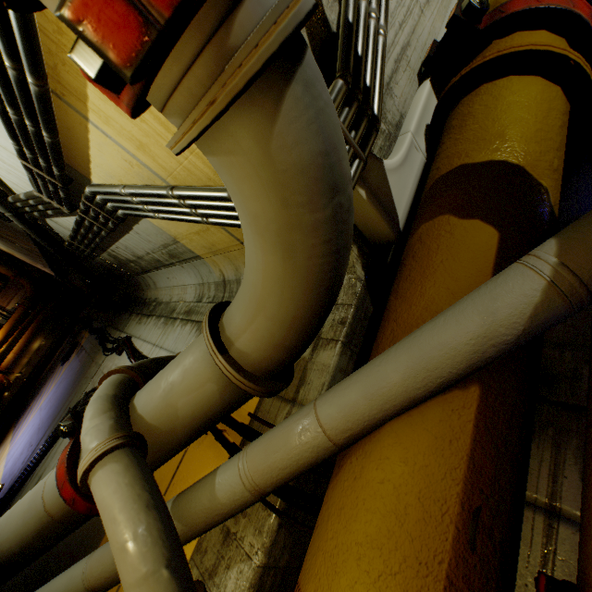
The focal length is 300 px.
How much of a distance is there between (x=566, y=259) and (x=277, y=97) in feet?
3.40

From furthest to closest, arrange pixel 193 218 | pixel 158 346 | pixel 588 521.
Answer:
pixel 158 346
pixel 193 218
pixel 588 521

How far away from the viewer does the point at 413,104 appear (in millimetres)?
2391

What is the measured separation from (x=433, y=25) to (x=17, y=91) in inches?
131

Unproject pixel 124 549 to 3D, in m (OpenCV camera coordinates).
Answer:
(-0.73, 1.08, 1.26)

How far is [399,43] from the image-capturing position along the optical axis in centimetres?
232

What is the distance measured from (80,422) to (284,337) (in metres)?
1.88

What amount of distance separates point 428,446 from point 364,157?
1.54m

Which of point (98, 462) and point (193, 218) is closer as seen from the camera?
point (98, 462)

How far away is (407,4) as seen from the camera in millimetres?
2408

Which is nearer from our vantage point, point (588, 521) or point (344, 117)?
point (588, 521)

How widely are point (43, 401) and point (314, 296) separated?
35.5 ft

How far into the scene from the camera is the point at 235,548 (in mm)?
1702

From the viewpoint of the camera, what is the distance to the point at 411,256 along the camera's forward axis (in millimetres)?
1639

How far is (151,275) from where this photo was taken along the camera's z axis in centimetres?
570

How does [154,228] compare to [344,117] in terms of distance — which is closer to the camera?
[344,117]

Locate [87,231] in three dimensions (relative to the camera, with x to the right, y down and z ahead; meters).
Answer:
(-3.07, -0.95, 4.35)

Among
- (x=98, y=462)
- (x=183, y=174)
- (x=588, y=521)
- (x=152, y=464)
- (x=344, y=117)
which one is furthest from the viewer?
(x=183, y=174)

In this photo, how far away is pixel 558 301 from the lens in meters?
0.96

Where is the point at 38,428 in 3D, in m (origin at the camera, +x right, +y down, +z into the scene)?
(-6.15, 3.17, 7.07)

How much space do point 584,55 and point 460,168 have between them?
1.42 metres

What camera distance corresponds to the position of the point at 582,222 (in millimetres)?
984

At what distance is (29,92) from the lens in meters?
1.86
